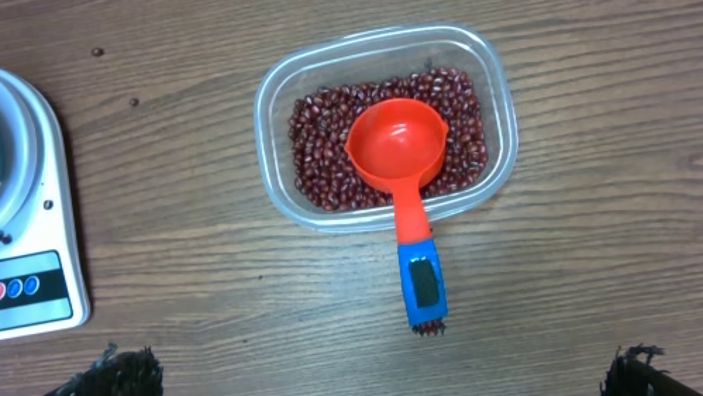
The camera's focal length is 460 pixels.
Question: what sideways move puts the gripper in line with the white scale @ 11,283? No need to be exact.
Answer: Left by 0.29 meters.

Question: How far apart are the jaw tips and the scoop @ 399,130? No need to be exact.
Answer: 0.24 meters.

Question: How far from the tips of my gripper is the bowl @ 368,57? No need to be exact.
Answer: 0.24 meters.

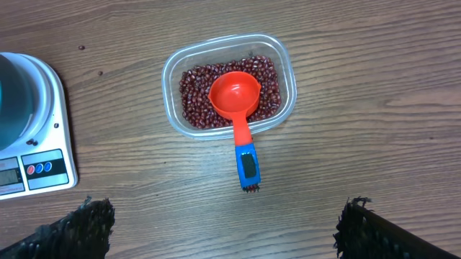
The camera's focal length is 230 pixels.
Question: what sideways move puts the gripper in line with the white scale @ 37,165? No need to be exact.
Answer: Left by 0.29 meters.

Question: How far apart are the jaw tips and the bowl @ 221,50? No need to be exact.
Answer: 0.24 meters.

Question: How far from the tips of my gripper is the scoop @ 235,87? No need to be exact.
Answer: 0.24 meters.

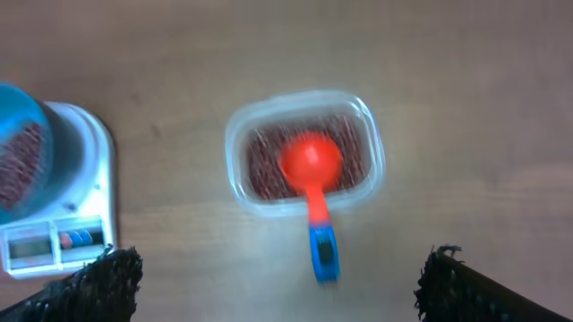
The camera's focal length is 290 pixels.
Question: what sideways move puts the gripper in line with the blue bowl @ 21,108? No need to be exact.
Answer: Left by 0.34 meters.

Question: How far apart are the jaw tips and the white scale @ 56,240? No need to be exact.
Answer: 0.42 meters.

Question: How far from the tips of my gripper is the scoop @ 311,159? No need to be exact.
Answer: 0.22 meters.

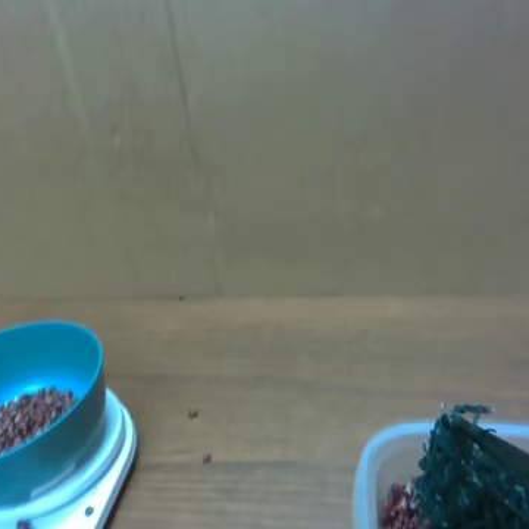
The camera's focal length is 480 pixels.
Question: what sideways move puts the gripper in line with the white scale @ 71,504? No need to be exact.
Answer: Left by 0.10 meters.

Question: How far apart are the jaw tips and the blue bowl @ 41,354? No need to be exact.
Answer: 0.39 meters.

